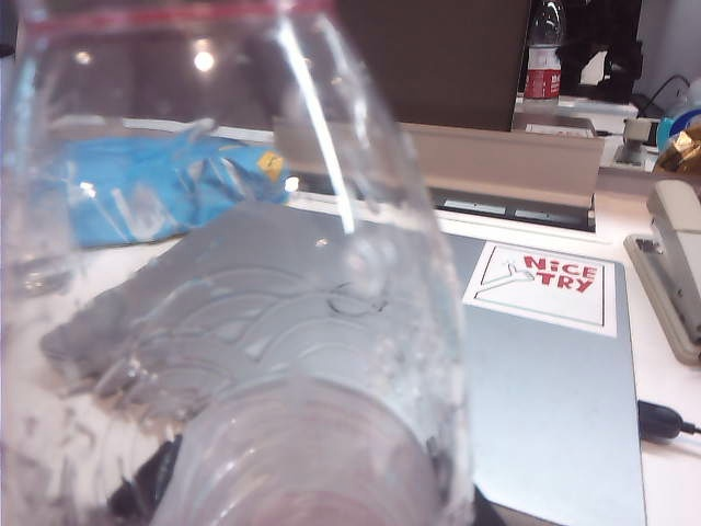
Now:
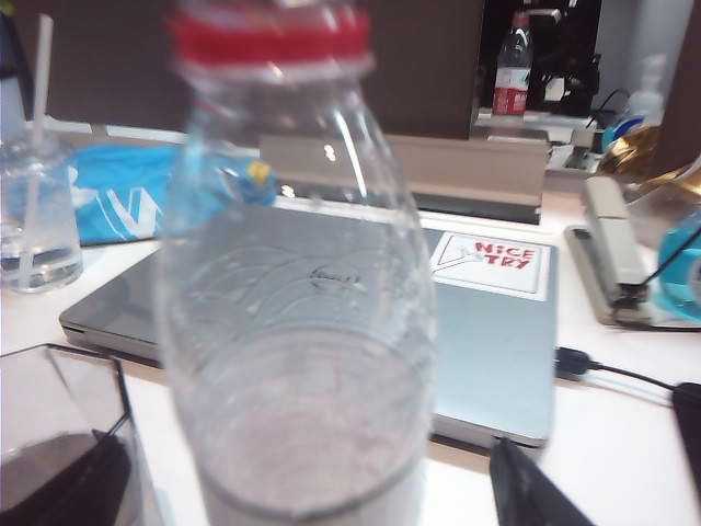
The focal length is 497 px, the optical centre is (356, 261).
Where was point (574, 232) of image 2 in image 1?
[637, 243]
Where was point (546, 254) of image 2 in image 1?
[610, 273]
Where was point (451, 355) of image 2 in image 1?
[507, 411]
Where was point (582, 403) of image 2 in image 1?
[669, 475]
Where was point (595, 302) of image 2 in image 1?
[672, 336]
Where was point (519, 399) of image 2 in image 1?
[598, 478]
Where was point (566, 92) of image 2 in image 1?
[606, 76]
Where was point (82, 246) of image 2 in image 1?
[83, 247]
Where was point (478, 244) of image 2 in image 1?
[527, 259]
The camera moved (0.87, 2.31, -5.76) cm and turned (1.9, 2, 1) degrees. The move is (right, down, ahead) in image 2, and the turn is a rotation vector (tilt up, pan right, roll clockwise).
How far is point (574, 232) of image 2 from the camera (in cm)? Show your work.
Same point in image 1: (637, 243)
Lens distortion: small
Corrected for the turn = (637, 243) rotated by (-1.9, -2, -1) degrees = (614, 255)
Parallax in x = 614 - 574 = 40 px
Pixels from centre = 614 - 356 = 258 px
Depth = (focal length · move right - pixels from centre · move ahead) / parallax = (497 · 0.87 - 258 · (-5.76)) / 40 = (432.39 - (-1486.08)) / 40 = 1918.47 / 40 = 48.0 cm
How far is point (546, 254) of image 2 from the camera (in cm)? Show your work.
Same point in image 1: (610, 273)
Lens distortion: small
Corrected for the turn = (610, 273) rotated by (-1.9, -2, -1) degrees = (589, 285)
Parallax in x = 589 - 546 = 43 px
Pixels from centre = 589 - 356 = 233 px
Depth = (focal length · move right - pixels from centre · move ahead) / parallax = (497 · 0.87 - 233 · (-5.76)) / 43 = (432.39 - (-1342.08)) / 43 = 1774.47 / 43 = 41.3 cm
